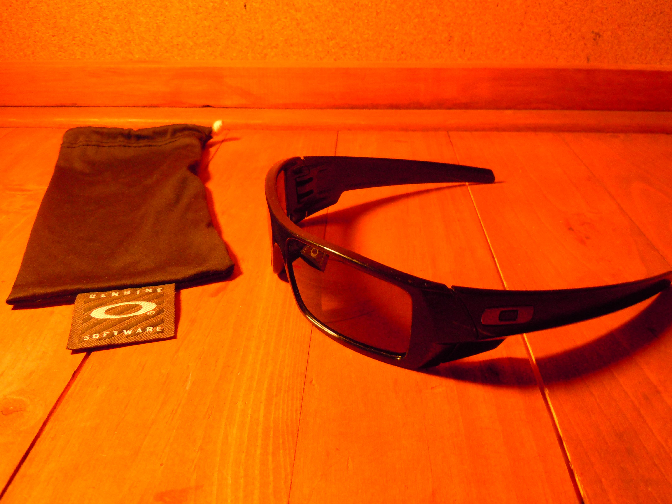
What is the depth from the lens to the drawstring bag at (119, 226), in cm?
33.0
